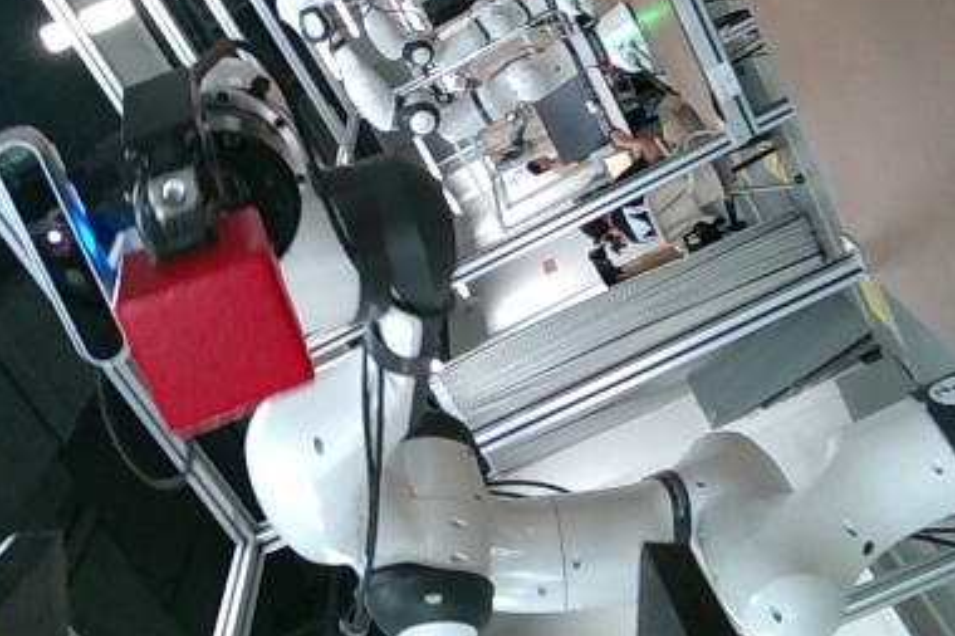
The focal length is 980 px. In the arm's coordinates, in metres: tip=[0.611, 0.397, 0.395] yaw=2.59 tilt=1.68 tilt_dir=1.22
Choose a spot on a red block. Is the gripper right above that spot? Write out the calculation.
Red block: pixel (214, 328)
Going straight down, the gripper lands: right of the picture
Offset right in the picture ≈ 0.026 m, after correcting for the viewing angle (in raw pixels, the point is left of the landing spot)
Offset up in the picture ≈ -0.227 m
Picture right, in the arm's axes = (cos(yaw), sin(yaw)) = (cos(2.59), sin(2.59)) = (-0.852, 0.524)
Picture up, in the arm's axes = (-sin(yaw), cos(yaw)) = (-0.524, -0.852)
Move = offset right * picture right + offset up * picture up = 0.026 * (-0.852, 0.524) + (-0.227) * (-0.524, -0.852) = (0.097, 0.207) m
Target = tip + move = (0.611, 0.397) + (0.097, 0.207) = (0.708, 0.604) m
Length of the move = sqrt(0.097^2 + 0.207^2) = 0.229 m
Lined up (within 0.02 m)? 0.229 >= 0.02, so no
